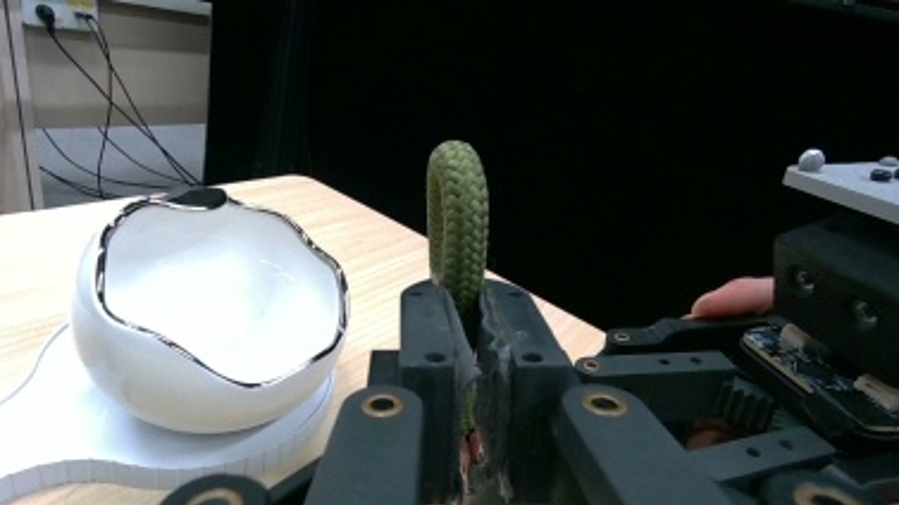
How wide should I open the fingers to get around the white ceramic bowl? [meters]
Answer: 0.124 meters
